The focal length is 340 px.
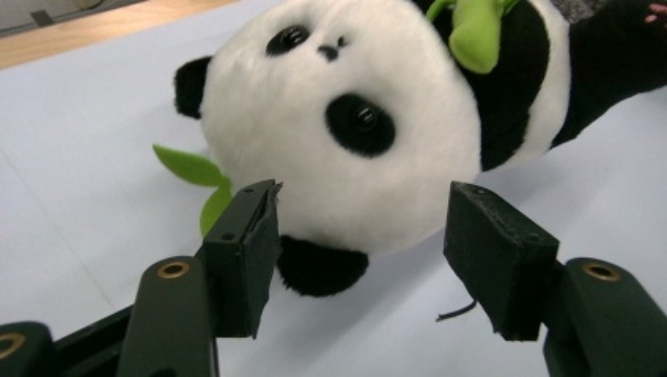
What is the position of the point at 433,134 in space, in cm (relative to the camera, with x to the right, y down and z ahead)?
(4.0, -2.1, 13.3)

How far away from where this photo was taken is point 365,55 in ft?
0.420

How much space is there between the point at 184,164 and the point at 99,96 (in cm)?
13.7

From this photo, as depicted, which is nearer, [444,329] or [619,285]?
[619,285]

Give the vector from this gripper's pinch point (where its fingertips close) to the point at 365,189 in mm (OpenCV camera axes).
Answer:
(2, -6, 20)

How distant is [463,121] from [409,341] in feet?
0.376

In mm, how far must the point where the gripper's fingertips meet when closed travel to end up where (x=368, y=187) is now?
22

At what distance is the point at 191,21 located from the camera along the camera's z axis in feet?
0.922

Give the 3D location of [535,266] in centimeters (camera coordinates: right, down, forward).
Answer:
(4.1, 1.6, 6.9)

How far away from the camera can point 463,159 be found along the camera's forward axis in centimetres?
14.0

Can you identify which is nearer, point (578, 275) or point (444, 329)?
point (578, 275)

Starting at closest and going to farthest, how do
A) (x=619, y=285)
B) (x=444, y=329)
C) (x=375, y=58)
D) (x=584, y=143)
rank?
(x=619, y=285), (x=375, y=58), (x=444, y=329), (x=584, y=143)

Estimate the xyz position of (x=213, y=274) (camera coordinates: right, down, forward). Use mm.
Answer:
(-24, 18, 69)

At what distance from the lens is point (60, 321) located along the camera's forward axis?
6.27 inches

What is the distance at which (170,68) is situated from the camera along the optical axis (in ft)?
0.824

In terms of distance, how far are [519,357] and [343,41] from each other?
0.182m

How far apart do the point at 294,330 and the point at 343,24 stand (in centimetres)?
14.3

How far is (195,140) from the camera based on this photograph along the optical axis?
0.728ft

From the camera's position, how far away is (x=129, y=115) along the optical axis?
0.224 metres

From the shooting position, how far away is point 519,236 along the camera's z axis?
70 mm

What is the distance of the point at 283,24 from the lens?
144 millimetres

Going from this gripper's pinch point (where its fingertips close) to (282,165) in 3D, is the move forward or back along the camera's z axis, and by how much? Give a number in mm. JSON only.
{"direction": "forward", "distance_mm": 23}

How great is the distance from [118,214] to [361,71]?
0.155 meters

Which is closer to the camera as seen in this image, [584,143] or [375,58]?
[375,58]

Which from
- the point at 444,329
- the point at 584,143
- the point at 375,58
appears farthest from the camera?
the point at 584,143

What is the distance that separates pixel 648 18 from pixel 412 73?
0.120 metres

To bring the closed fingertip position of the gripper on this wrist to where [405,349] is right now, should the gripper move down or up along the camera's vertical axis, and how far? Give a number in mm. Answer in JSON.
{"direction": "down", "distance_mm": 76}
